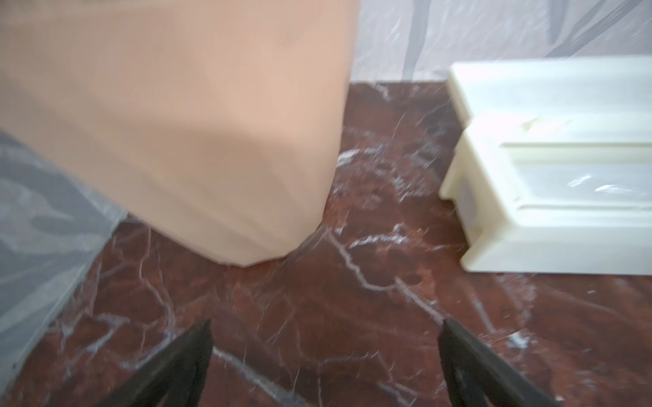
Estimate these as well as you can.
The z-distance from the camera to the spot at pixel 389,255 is 8.2 inches.
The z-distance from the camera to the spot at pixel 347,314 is 7.2 inches.
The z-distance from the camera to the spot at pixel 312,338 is 6.8 inches.
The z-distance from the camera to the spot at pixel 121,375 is 6.5 inches.
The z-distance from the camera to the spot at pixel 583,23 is 13.1 inches.
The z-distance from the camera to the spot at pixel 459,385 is 3.2 inches.
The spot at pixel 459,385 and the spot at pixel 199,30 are 5.3 inches apart.
